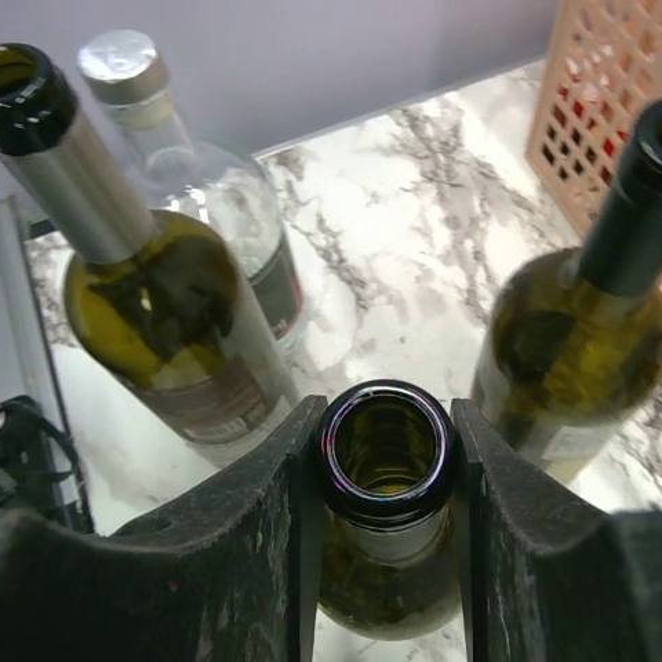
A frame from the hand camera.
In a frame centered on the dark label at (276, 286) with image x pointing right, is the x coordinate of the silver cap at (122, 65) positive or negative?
negative

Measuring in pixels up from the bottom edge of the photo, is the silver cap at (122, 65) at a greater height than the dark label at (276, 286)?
yes

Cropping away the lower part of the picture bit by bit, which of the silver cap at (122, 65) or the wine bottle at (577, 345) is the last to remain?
the silver cap

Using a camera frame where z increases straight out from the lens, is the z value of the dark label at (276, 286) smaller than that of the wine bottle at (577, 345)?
no

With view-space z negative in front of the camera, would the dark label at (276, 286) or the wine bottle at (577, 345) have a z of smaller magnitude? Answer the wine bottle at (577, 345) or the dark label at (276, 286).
the wine bottle

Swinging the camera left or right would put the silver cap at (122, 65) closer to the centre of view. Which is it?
left

